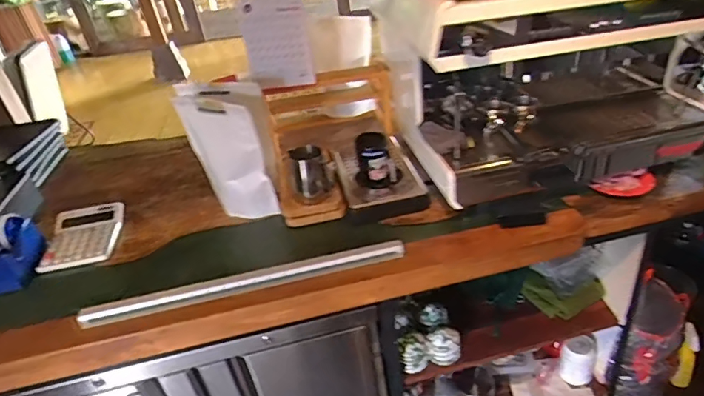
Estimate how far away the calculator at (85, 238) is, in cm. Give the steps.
Edge pixels: (36, 271), (124, 203)
Real size ≈ 24.5 cm
Size in pixels = sqrt((124 - 36)^2 + (271 - 203)^2) = 111 px
Focal length ≈ 480 px
Distance = focal length * real size / size in pixels = 480 * 24.5 / 111 = 105.9 cm
